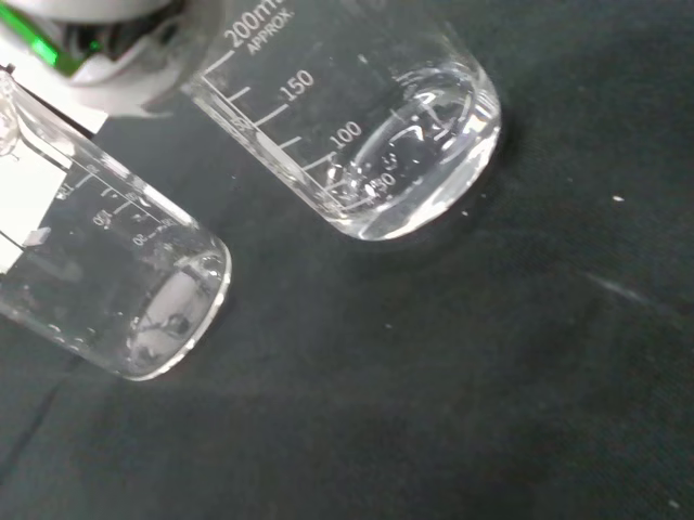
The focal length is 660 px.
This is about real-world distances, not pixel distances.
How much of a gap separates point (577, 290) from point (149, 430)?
0.148 meters

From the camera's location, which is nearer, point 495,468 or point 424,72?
point 495,468

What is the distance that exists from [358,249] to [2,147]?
0.344ft

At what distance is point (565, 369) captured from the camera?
0.423 ft

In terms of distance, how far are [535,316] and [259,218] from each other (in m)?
0.140

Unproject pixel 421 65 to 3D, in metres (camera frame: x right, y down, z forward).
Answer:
(0.018, -0.049, 0.165)

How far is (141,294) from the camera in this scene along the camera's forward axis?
22.4 cm

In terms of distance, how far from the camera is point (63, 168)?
20.4 cm

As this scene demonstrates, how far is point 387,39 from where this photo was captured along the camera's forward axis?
15.9cm

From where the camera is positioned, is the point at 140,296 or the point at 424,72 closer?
the point at 424,72

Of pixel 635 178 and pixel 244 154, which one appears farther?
pixel 244 154

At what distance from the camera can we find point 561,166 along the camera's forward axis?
16.2cm

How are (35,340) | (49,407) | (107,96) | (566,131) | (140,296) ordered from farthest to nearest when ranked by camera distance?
(35,340) → (49,407) → (140,296) → (566,131) → (107,96)

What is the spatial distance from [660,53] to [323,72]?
0.082 metres

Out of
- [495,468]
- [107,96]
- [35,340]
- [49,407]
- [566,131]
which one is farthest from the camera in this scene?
[35,340]

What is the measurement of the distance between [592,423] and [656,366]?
1.5 cm

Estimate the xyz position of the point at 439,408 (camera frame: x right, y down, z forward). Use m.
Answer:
(0.019, 0.032, 0.144)

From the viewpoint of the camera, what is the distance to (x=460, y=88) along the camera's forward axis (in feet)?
0.565

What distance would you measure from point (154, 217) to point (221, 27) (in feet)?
0.325

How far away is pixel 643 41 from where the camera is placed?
0.553ft

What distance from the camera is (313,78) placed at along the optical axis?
156mm

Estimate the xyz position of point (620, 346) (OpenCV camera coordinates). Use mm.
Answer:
(50, 16, 124)

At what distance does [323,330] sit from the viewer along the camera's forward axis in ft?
0.615
